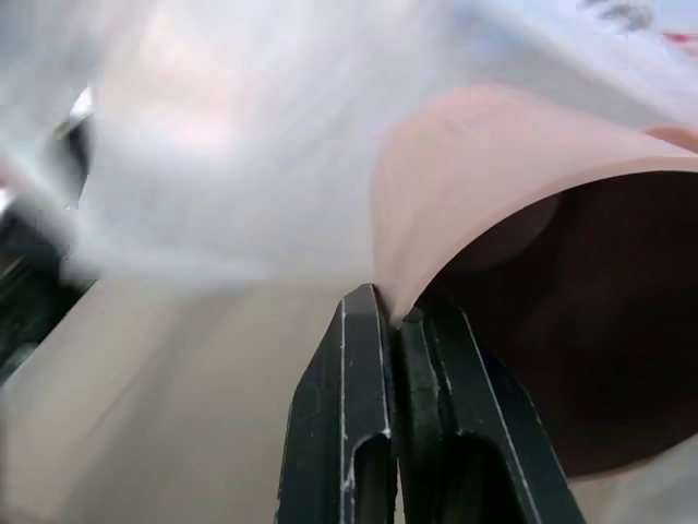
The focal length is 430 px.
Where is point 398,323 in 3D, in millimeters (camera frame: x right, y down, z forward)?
(10, 11, 74)

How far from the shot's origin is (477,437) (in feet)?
0.188

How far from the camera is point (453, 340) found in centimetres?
6.7

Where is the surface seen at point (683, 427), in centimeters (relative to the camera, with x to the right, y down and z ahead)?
(6.9, 3.4, 8.6)

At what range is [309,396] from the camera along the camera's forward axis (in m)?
0.061

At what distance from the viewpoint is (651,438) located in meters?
0.089

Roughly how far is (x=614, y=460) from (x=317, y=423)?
0.234 ft

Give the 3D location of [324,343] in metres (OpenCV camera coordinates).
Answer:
(-0.003, 0.013, 0.069)

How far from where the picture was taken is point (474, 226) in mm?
65

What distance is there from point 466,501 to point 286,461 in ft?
0.082

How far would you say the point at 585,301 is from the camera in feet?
0.405

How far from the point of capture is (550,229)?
14.4cm

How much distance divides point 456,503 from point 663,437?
6.0 centimetres

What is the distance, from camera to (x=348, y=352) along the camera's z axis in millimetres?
66

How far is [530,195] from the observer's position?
6.3cm
